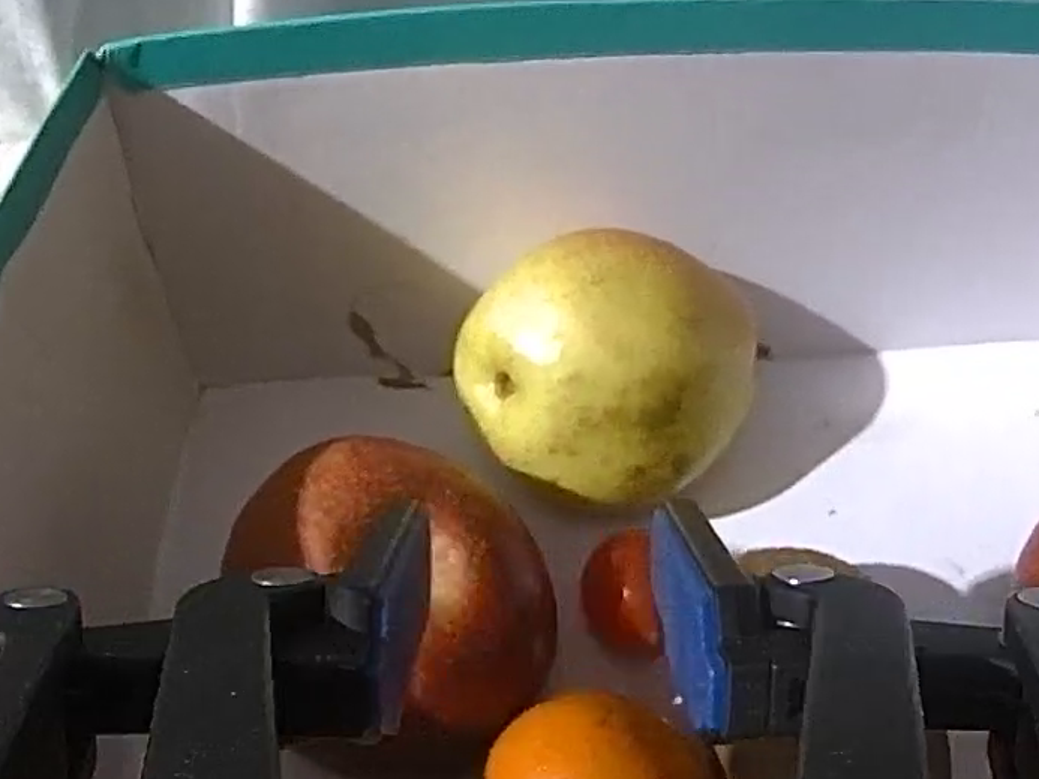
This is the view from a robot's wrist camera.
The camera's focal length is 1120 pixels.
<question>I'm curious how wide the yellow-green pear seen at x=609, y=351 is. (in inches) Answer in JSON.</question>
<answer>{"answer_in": 2.5}</answer>
